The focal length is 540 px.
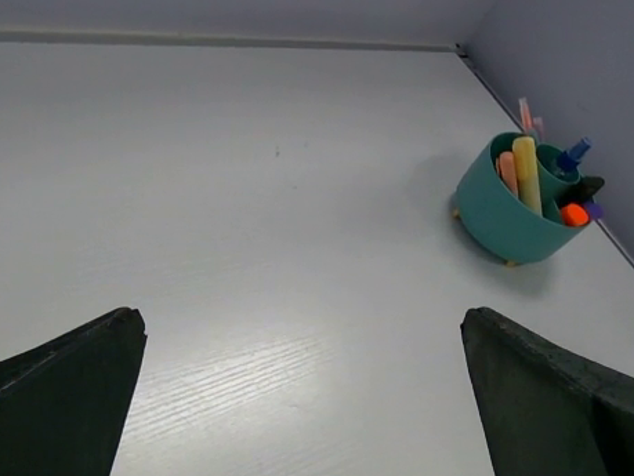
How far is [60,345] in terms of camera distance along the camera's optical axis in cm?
11.2

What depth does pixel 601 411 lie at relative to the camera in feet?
0.252

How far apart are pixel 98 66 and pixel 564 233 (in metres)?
0.543

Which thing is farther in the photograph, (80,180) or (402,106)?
(402,106)

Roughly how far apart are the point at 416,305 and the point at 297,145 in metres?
0.235

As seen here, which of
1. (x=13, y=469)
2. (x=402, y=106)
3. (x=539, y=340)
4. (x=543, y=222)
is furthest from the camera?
(x=402, y=106)

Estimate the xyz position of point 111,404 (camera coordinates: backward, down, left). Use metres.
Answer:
(-0.128, 0.040, 0.049)

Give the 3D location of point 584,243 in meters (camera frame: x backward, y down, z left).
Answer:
(-0.746, 0.008, -0.374)

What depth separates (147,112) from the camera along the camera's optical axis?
58.5 cm

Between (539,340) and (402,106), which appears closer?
(539,340)

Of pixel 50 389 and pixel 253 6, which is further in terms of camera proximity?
pixel 253 6

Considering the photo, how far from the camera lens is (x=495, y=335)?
0.125 m

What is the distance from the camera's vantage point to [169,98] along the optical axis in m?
0.610

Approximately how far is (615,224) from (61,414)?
0.889 metres

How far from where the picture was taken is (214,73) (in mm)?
666

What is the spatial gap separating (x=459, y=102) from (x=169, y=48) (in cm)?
44.2

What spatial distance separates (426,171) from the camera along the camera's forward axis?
707mm

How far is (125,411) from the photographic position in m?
0.138

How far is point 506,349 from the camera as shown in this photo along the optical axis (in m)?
0.116

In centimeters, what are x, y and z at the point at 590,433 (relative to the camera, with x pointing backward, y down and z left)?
(-7.9, 2.9, -4.1)

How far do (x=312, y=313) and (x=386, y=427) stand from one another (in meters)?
0.121

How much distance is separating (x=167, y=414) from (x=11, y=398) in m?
0.336

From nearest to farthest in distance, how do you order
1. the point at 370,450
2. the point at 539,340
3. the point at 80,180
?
the point at 539,340 → the point at 370,450 → the point at 80,180
